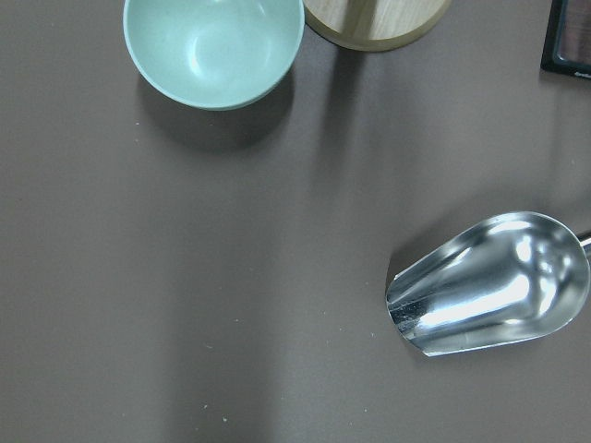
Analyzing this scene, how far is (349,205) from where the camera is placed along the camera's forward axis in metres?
0.366

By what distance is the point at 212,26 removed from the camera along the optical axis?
36.9 cm

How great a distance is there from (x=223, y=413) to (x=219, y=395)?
15 millimetres

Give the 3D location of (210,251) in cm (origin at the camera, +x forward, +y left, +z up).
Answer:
(36.5, 7.4, -2.7)

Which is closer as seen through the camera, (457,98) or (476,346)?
(476,346)

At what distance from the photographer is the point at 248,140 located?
36.9 centimetres

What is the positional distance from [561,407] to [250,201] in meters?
0.314

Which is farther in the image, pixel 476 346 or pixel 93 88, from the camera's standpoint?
pixel 93 88

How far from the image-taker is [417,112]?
36.9 centimetres

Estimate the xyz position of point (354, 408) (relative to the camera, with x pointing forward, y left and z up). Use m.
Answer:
(0.358, -0.048, -0.158)

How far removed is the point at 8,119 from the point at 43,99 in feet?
0.117

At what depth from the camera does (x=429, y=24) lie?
0.365 meters

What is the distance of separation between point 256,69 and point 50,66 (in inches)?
7.18

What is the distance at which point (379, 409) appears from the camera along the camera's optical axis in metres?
0.358

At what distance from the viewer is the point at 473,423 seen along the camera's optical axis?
35.6 cm

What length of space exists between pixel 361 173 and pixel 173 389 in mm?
243

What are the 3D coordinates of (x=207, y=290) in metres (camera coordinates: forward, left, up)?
(0.364, 0.076, -0.060)

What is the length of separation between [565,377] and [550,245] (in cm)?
12.0

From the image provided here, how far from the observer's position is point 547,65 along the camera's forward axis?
1.194 ft

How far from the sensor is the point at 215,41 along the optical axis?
369 millimetres
